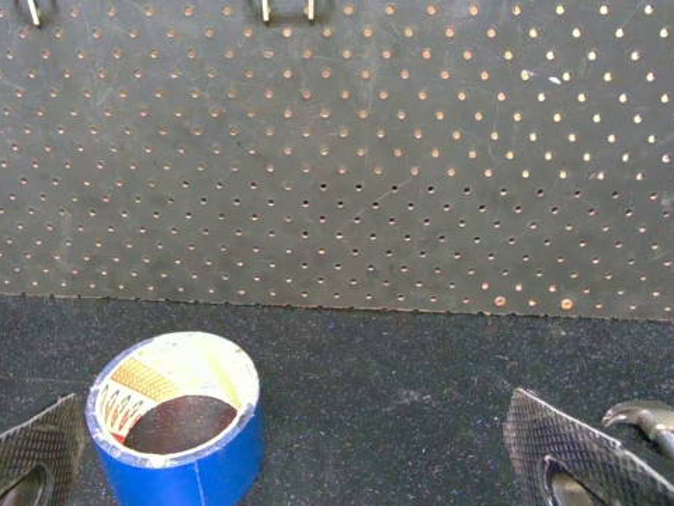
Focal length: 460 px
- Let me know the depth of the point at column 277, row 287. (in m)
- Along the camera's viewing axis, the point at column 277, row 287 is 0.372 meters out.
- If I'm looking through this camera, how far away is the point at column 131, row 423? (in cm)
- Seen from the camera, the point at column 131, row 423 lies at a depth of 26.5 centimeters.
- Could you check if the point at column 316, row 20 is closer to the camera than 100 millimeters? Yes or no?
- No.
